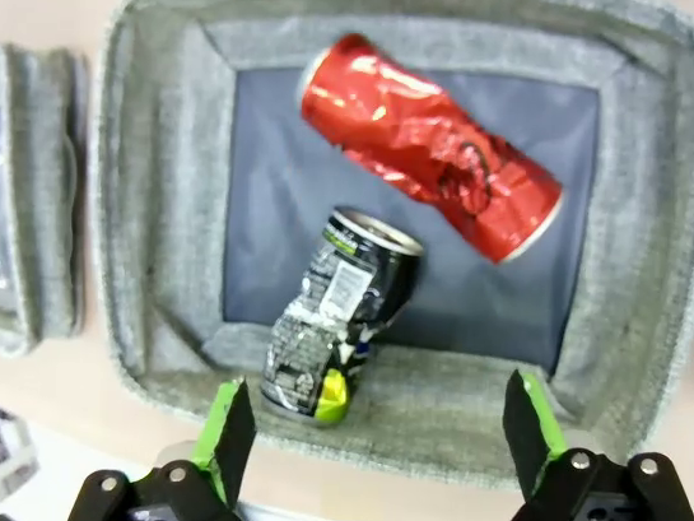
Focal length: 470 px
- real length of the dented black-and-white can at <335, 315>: 108 mm
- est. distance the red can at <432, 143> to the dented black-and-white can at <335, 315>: 94 mm
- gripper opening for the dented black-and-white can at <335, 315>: 44 mm
